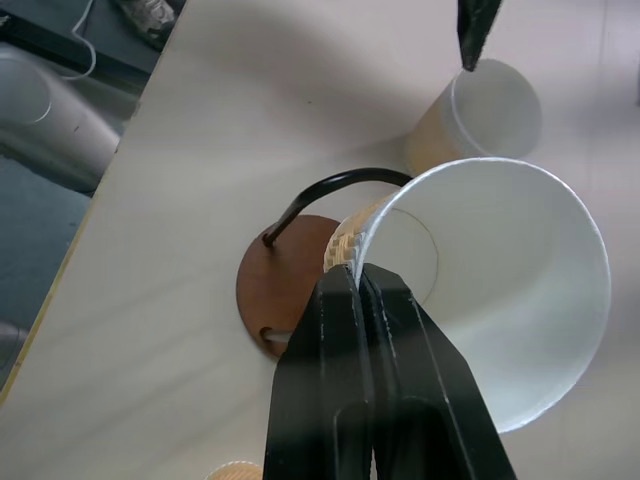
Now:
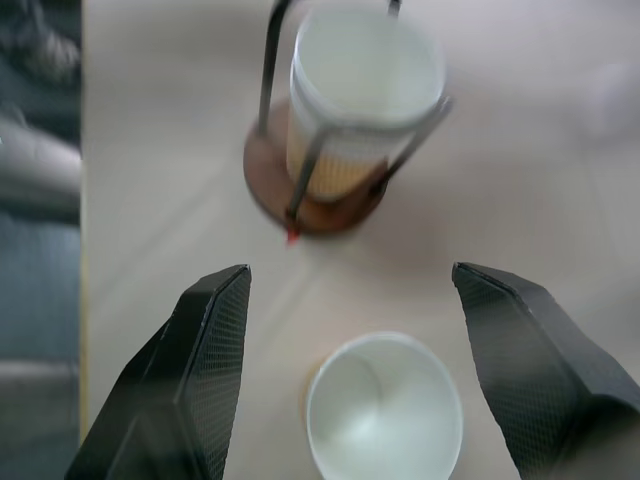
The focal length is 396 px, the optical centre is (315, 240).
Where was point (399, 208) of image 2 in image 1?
hidden
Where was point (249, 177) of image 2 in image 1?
[245, 257]
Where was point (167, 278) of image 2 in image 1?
[128, 323]
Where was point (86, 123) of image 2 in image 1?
[121, 145]
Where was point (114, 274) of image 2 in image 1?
[81, 300]
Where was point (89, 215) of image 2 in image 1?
[84, 234]
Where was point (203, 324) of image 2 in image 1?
on the gripper
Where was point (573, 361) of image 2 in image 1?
on the gripper
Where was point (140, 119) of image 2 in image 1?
[172, 161]
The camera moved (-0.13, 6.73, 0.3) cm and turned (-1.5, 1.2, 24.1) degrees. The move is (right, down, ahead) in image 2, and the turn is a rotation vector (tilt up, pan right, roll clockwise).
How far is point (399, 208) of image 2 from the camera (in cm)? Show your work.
In image 1: hidden, so can't triangulate
Depth ≈ 29.0 cm
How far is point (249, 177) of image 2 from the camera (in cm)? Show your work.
In image 1: (245, 257)
Lens distortion: small
With the camera's turn undone = (245, 257) rotated by (1.5, -1.2, -24.1) degrees = (248, 276)
Parallax in y = 276 - 177 = 99 px
Pixels from centre = 276 - 240 = 36 px
Depth = (focal length · move down - pixels from centre · move ahead) / parallax = (396 · 6.73 - 36 · 0.3) / 99 = (2665.08 - 10.8) / 99 = 2654.28 / 99 = 26.8 cm
